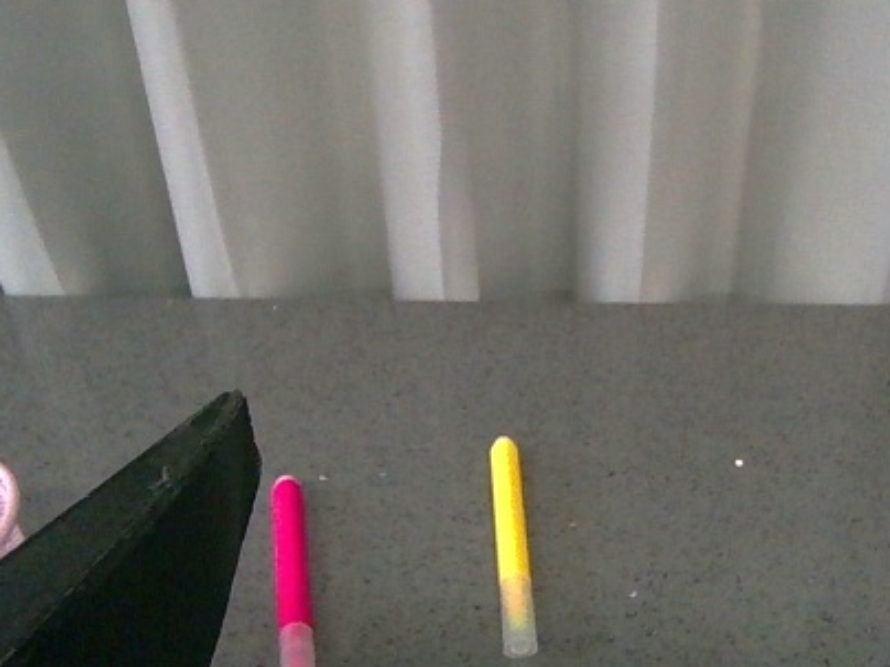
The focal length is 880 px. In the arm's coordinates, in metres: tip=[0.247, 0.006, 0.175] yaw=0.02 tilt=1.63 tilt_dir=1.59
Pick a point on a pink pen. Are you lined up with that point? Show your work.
Pink pen: at (291, 588)
Going straight down, the gripper lands: below the picture
Error right in the picture ≈ -0.131 m
Error up in the picture ≈ 0.216 m
Picture right, in the arm's axes = (cos(yaw), sin(yaw)) = (cos(0.02), sin(0.02)) = (1.000, 0.020)
Picture up, in the arm's axes = (-sin(yaw), cos(yaw)) = (-0.020, 1.000)
Move = error right * picture right + error up * picture up = -0.131 * (1.000, 0.020) + 0.216 * (-0.020, 1.000) = (-0.135, 0.213) m
Goal = tip + move = (0.247, 0.006) + (-0.135, 0.213) = (0.112, 0.219) m
Distance to move = sqrt((-0.135)^2 + 0.213^2) = 0.252 m
Lined up (within 0.02 m)? 0.252 >= 0.02, so no
